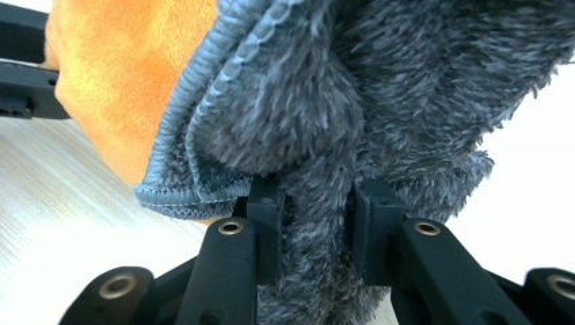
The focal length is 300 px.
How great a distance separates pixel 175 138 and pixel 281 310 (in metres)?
0.057

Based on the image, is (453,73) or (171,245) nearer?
(453,73)

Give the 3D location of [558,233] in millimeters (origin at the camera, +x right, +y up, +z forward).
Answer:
(157, -41, 170)

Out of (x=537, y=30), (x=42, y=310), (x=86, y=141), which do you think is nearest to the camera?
(x=537, y=30)

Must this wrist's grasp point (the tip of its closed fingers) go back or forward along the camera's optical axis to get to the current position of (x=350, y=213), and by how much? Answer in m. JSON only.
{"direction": "back", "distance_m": 0.026}

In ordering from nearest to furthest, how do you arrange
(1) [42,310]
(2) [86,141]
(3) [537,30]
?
(3) [537,30] → (1) [42,310] → (2) [86,141]

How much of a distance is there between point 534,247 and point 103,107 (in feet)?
0.736

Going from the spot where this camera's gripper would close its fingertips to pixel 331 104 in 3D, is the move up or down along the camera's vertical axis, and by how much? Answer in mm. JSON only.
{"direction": "up", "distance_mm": 20}

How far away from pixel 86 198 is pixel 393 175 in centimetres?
18.0

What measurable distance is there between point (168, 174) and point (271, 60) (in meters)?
0.042

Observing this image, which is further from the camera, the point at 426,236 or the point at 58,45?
the point at 58,45

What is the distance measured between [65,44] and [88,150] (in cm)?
11.1

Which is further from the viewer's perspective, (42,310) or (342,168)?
(42,310)

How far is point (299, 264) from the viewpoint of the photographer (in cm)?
8.2

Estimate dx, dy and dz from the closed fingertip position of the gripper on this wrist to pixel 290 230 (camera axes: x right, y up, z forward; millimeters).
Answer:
(-8, -12, -31)

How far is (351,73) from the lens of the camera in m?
0.072

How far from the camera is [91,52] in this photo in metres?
0.093

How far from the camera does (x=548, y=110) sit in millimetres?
195

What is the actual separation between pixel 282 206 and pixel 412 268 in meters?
0.034

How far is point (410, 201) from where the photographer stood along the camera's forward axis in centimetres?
9.1

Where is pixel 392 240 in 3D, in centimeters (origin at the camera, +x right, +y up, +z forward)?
(2.7, -2.0, 7.4)

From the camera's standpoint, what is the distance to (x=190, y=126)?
69 mm

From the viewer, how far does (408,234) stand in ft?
0.223

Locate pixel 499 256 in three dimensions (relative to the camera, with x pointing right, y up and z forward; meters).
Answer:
(0.121, -0.054, 0.166)

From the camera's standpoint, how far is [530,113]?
0.640ft

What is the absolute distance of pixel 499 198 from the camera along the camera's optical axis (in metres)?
0.177

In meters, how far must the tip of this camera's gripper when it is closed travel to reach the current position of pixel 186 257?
0.098
